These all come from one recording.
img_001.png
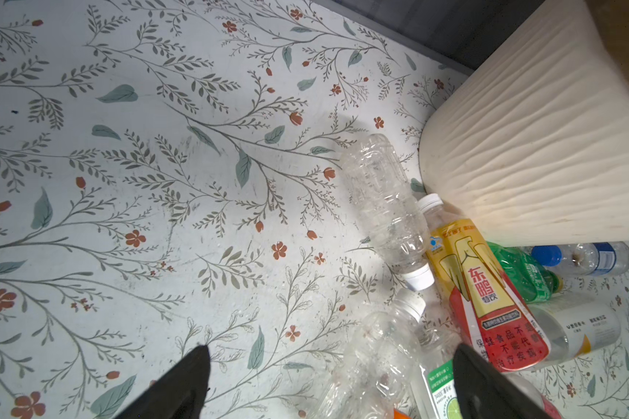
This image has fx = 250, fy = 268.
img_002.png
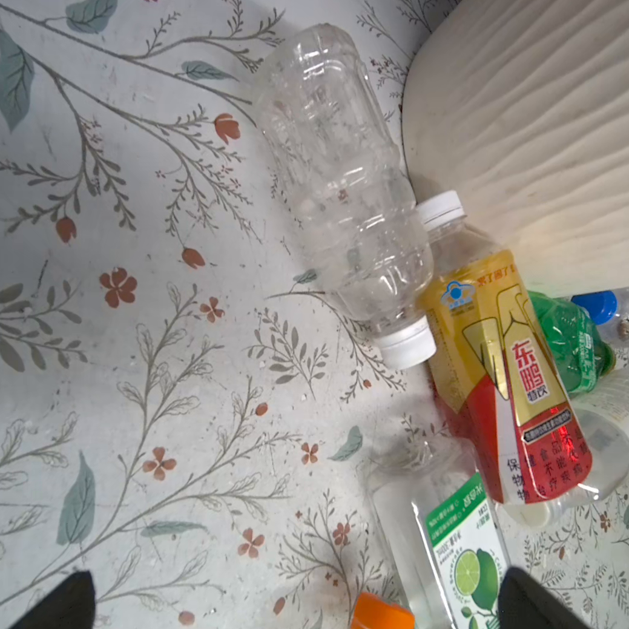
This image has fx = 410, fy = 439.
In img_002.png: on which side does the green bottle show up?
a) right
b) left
a)
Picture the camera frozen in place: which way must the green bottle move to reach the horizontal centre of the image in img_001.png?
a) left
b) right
a)
